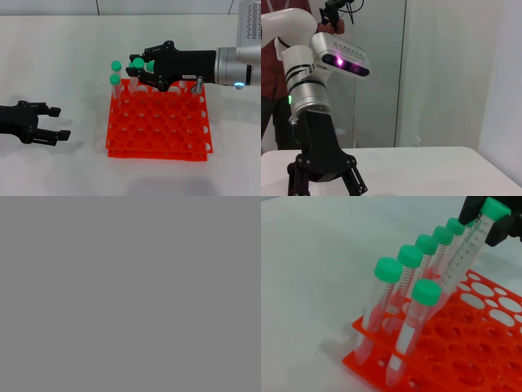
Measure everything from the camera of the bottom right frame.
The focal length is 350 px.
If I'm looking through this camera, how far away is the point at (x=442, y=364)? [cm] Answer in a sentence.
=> The camera sees the point at (x=442, y=364) at a depth of 28.6cm.
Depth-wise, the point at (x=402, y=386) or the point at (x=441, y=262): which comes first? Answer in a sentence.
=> Of the point at (x=402, y=386) and the point at (x=441, y=262), nearest the camera position is the point at (x=402, y=386).
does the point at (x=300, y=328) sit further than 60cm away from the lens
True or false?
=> False
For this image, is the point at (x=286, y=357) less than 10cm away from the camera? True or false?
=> False
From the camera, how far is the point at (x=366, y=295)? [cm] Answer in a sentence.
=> The depth at the point at (x=366, y=295) is 42.1cm.
